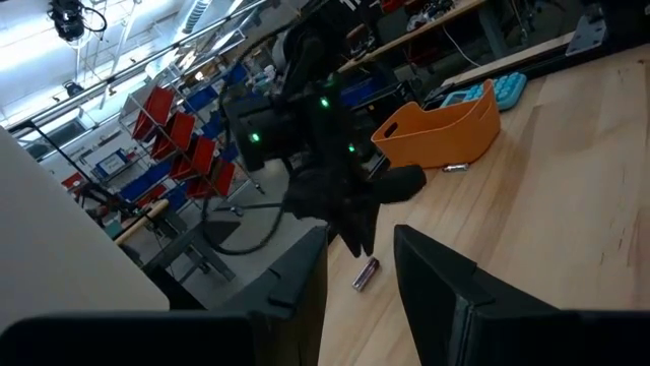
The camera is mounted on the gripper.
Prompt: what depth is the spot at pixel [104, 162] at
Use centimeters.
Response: 367

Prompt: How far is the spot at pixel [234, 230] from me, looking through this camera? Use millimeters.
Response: 3617

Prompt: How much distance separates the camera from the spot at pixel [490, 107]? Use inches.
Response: 20

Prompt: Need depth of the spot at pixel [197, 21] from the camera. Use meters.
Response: 4.60

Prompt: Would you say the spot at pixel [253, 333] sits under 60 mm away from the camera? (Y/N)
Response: Y

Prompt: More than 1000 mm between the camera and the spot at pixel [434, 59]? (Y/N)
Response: Y

